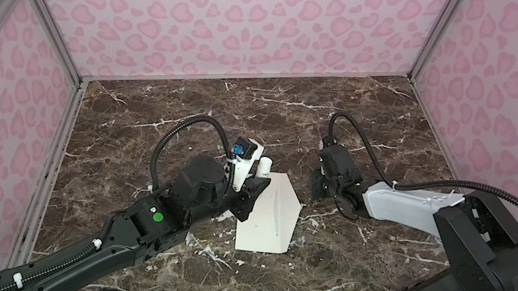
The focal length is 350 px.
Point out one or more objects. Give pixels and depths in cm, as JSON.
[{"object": "cream white envelope", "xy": [269, 225], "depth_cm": 89.5}, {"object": "white glue stick", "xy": [265, 165], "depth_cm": 69.0}]
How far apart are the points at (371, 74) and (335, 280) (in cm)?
73.4
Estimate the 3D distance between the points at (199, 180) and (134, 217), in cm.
11.2
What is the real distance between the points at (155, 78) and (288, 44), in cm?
47.5
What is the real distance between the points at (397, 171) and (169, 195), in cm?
71.2
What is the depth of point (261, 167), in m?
0.694
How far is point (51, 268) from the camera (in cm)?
44.7
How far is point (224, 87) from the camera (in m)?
1.200
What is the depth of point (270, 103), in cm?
115.9
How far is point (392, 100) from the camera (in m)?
1.161
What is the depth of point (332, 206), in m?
0.929
